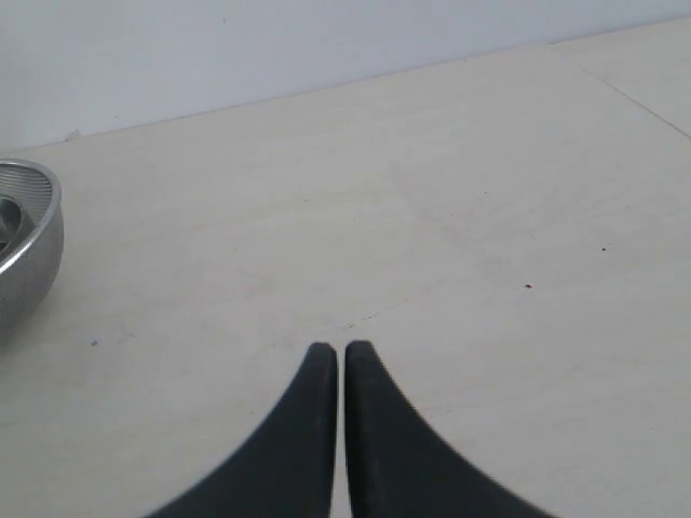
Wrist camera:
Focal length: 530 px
- If I drew a straight line from the spot at (306, 441) to the spot at (263, 341), how long would it be (inches)? Roughly is fine. Format: JSON
- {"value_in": 11}
- How far off is the spot at (68, 142) from whoever took this picture (inches)? Roughly is fine. Format: JSON
- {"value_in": 26}
- how far between the spot at (68, 142) and the spot at (398, 83)
Answer in inches. Roughly is fine. Format: JSON
- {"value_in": 16}
- Work out which of the spot at (296, 433) and the spot at (263, 341) is closer to the camera. Format: JSON
- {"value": "spot at (296, 433)"}
- What's the distance to the spot at (306, 441) from the camera position (inches)? Roughly is fine. Format: JSON
- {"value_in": 3}
- Please report how much more distance separates the camera from the spot at (332, 33) than from the spot at (90, 331). Answer in inches. Roughly is fine. Format: JSON
- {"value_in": 9}
- Find the real distance, not the image one, between the spot at (296, 433) and the spot at (332, 33). Answer in inches. Roughly is fine. Format: JSON
- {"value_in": 24}
